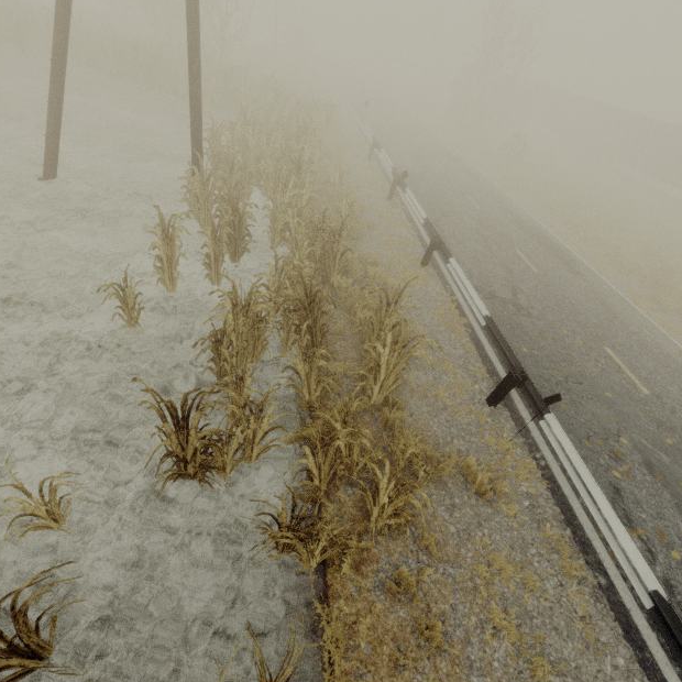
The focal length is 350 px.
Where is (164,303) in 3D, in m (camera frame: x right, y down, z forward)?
(-3.58, -0.77, 7.11)

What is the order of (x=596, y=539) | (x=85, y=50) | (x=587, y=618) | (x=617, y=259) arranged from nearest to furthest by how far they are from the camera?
(x=587, y=618)
(x=596, y=539)
(x=617, y=259)
(x=85, y=50)

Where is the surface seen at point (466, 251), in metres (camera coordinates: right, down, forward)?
(4.15, -2.96, 11.64)

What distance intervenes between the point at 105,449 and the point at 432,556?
181 inches

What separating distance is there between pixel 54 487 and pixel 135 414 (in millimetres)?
1773

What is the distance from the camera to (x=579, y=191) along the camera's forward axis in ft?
82.5

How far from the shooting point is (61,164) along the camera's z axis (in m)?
10.2

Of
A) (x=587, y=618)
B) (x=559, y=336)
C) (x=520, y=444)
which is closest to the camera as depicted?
(x=587, y=618)

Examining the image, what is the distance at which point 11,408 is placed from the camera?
4887 millimetres

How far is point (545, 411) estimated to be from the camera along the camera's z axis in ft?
19.2

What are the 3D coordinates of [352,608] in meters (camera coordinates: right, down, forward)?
(0.13, 3.03, 3.99)

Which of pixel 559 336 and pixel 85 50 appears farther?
pixel 85 50

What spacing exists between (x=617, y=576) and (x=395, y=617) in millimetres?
3233

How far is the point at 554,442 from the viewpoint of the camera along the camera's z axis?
5.63 metres

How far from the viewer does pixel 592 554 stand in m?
4.97

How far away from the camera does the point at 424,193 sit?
15.3 m

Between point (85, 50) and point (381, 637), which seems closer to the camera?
point (381, 637)

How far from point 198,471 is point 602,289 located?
13.8 meters

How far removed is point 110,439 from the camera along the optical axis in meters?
4.91

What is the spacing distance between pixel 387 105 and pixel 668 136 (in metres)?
24.6

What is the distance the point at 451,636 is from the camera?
12.9 ft

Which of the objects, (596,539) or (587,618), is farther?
(596,539)

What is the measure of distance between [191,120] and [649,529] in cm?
1199
